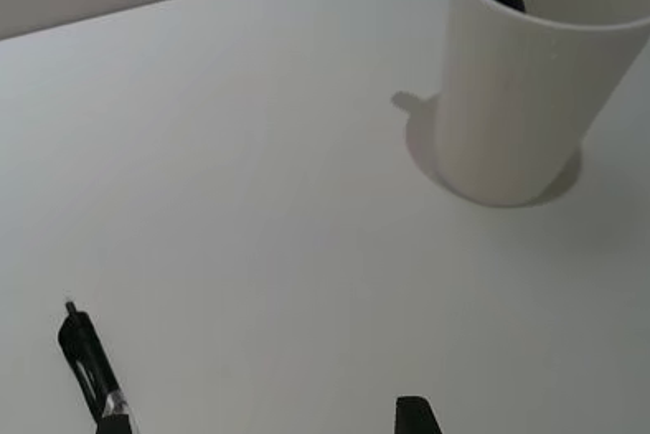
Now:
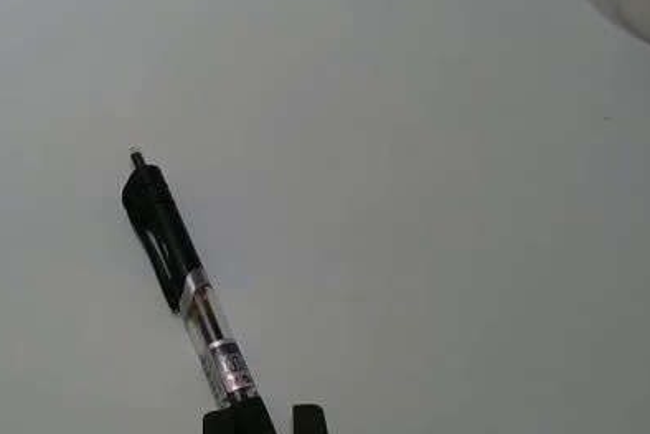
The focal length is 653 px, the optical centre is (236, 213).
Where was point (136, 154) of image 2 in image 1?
[69, 303]
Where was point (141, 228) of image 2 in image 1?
[73, 360]
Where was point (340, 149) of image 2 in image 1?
[228, 290]
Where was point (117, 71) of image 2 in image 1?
[57, 236]
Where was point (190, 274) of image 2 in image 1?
[110, 395]
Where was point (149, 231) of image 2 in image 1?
[79, 363]
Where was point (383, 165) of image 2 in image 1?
[260, 301]
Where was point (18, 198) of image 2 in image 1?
out of view
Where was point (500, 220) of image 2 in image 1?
[347, 339]
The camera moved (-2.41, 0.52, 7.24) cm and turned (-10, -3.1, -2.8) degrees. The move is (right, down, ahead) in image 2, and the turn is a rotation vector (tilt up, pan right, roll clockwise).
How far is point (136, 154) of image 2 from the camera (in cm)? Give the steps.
Same point in image 1: (69, 303)
Lens distortion: small
Without the rotation = (69, 303) rotated by (10, 3.1, 2.8) degrees = (106, 181)
Disparity in x = 106 - 136 = -30 px
Pixels from centre = 106 - 236 = -130 px
Depth = (focal length · move right - pixels from centre · move ahead) / disparity = (653 · (-2.41) - (-130) · 7.24) / (-30) = (-1573.73 - (-941.2)) / (-30) = -632.53 / (-30) = 21.1 cm
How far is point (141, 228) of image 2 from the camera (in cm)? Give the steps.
Same point in image 1: (73, 360)
Lens distortion: small
Without the rotation = (73, 360) rotated by (10, 3.1, 2.8) degrees = (109, 236)
Disparity in x = 109 - 141 = -32 px
Pixels from centre = 109 - 236 = -127 px
Depth = (focal length · move right - pixels from centre · move ahead) / disparity = (653 · (-2.41) - (-127) · 7.24) / (-32) = (-1573.73 - (-919.48)) / (-32) = -654.25 / (-32) = 20.4 cm
